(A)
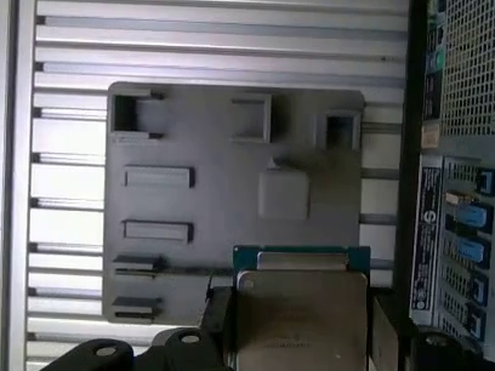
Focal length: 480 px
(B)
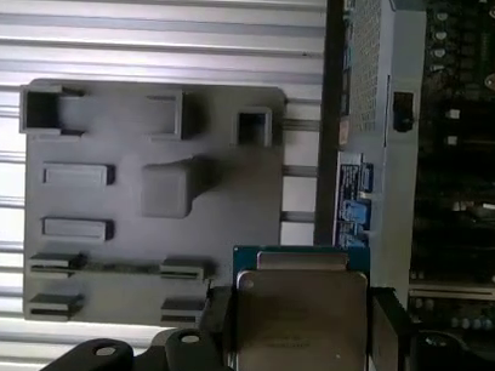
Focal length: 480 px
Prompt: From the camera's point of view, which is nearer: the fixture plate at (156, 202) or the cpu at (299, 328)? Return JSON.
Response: {"answer": "cpu"}

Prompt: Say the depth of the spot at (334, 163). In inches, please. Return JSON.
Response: {"answer_in": 15.4}

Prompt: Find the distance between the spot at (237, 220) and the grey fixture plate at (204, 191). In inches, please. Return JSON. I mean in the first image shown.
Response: {"answer_in": 1.5}

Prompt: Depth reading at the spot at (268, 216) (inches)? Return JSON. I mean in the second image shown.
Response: {"answer_in": 16.2}

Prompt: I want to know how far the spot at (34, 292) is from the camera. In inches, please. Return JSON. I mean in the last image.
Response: {"answer_in": 16.6}

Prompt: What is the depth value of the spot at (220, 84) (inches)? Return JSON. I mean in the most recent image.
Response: {"answer_in": 16.0}

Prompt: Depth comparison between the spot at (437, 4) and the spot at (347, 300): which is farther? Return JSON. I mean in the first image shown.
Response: {"answer": "spot at (437, 4)"}

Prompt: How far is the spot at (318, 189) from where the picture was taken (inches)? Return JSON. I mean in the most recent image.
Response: {"answer_in": 15.6}

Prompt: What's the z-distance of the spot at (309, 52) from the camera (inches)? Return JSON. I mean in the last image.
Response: {"answer_in": 15.7}

